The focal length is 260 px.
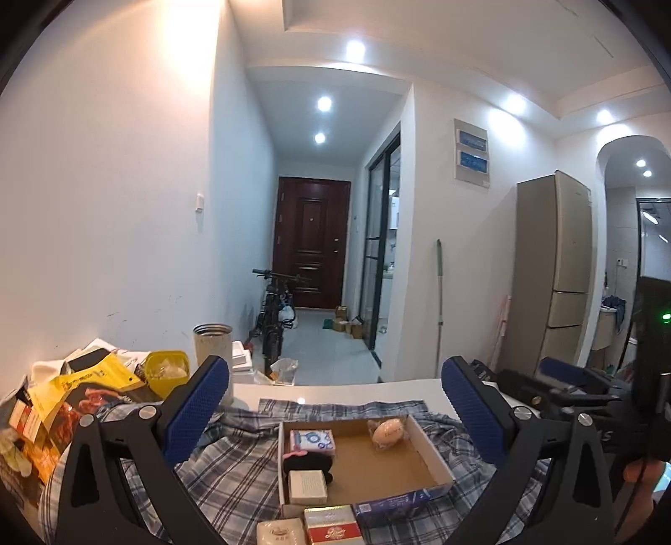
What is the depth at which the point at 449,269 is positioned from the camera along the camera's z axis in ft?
5.384

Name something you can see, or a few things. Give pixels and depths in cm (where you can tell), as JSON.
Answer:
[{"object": "red-and-white pack", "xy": [334, 530]}, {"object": "wrapped egg-shaped sponge", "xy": [388, 430], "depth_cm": 37.9}, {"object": "plaid shirt", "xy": [235, 474], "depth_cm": 28.7}, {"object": "pink bow", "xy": [308, 461], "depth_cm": 28.2}, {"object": "small beige box", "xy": [307, 486], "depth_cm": 24.1}, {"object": "speckled tumbler", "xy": [213, 348], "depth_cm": 43.5}]

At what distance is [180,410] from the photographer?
71 mm

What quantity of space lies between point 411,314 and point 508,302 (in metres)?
0.883

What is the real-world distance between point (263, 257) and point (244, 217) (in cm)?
124.8

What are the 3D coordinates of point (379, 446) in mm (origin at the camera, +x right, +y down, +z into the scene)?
(76, 284, 379)

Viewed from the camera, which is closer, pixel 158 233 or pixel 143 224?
pixel 143 224

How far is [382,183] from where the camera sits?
262.7 centimetres

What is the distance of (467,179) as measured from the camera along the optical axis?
157.5 centimetres

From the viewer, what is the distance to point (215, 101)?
107.7 cm

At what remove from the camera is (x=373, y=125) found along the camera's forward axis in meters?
2.387

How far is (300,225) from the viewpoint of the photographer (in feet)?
13.670

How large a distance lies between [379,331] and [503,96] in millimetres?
2748

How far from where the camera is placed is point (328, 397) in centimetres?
56.0

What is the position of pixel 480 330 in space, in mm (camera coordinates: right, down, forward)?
(1109, 368, 1728)

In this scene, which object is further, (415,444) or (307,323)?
(307,323)

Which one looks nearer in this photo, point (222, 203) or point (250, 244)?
point (222, 203)

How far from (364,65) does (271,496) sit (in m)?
2.239
